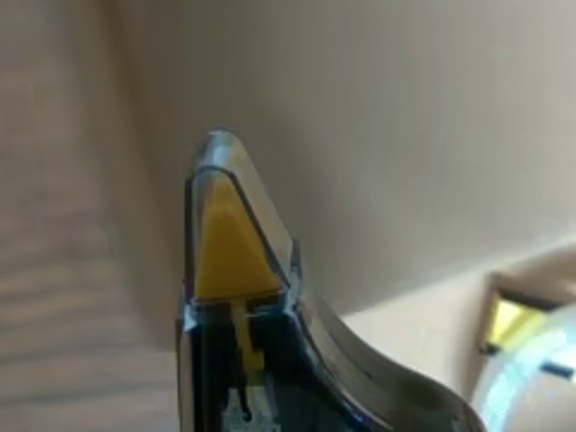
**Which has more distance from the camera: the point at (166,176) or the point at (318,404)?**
The point at (166,176).

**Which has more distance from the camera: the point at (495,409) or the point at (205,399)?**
The point at (495,409).

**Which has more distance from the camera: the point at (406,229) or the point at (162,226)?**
The point at (162,226).

